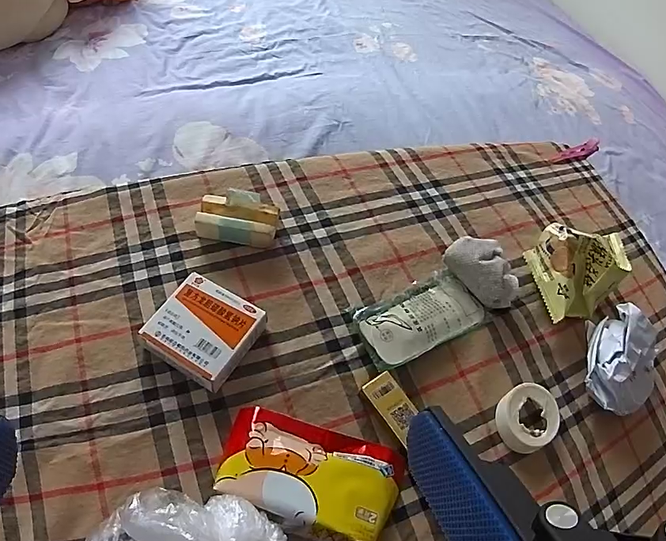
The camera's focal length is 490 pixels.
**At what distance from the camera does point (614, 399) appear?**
0.259 metres

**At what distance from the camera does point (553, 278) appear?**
0.303 metres

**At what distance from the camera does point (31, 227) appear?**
0.282 metres

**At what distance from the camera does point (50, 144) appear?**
0.638 metres

